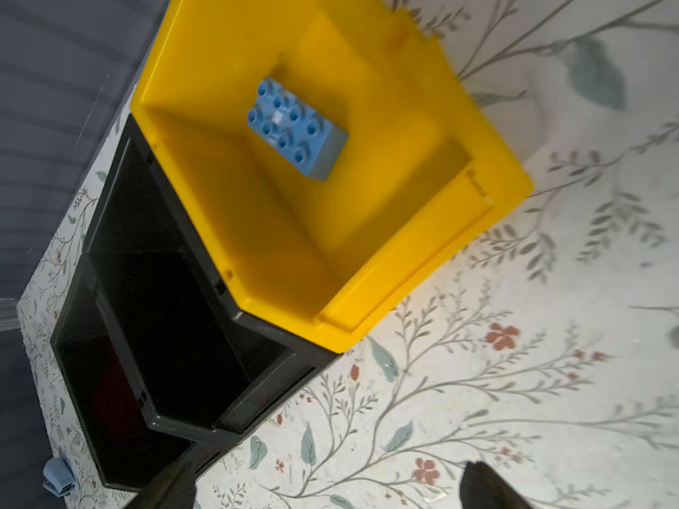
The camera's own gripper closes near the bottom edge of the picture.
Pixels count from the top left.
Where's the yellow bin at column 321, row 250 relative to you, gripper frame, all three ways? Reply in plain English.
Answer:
I'd say 1cm to the left, 1cm up and 15cm forward.
